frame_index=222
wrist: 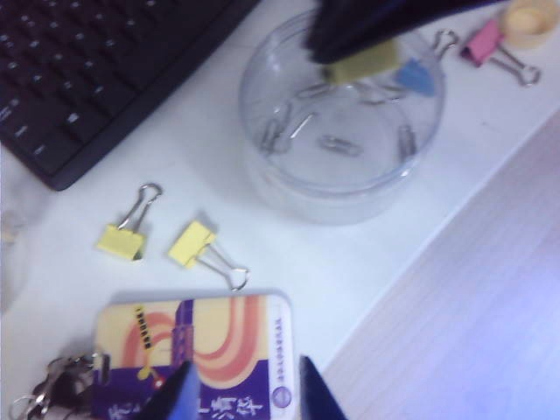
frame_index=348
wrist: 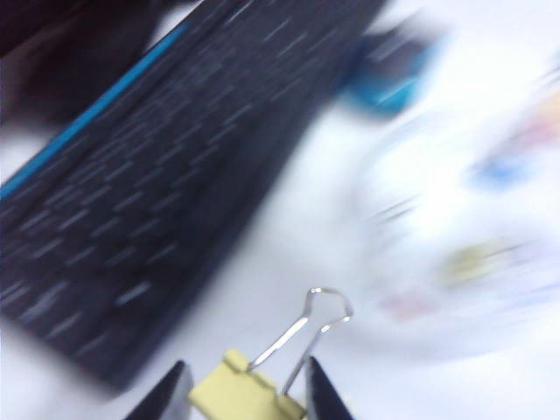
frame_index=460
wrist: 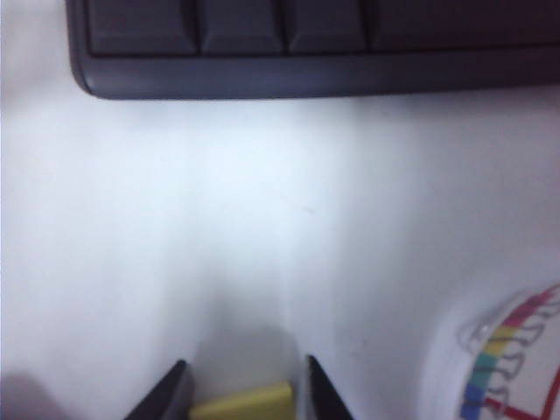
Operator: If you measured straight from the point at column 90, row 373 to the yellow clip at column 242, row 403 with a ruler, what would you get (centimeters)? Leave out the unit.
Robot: 4.1
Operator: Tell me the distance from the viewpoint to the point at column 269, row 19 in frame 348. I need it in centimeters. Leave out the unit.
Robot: 32.9
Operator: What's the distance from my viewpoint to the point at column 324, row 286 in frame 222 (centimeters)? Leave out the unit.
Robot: 23.2
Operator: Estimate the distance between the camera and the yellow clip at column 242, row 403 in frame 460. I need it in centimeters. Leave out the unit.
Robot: 9.8
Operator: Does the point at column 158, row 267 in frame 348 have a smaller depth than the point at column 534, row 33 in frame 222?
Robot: yes
